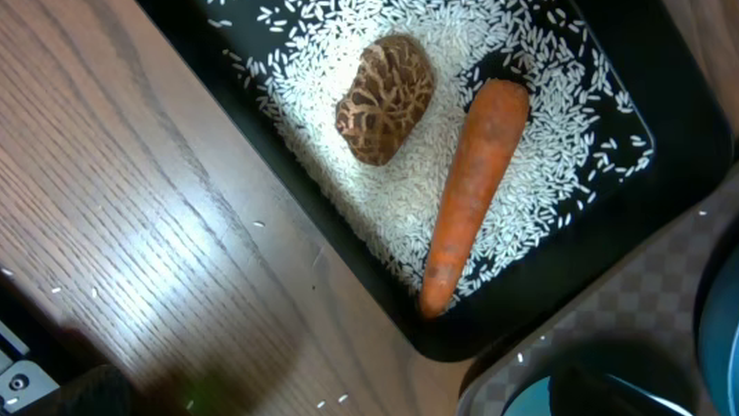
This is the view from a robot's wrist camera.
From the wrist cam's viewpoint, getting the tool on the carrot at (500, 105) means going up.
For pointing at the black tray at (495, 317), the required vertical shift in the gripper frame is down.
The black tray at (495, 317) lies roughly 7.0 in from the fingertips.
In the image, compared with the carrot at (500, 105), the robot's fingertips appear lower.
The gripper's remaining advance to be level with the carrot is 5.9 in.
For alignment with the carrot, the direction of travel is right.
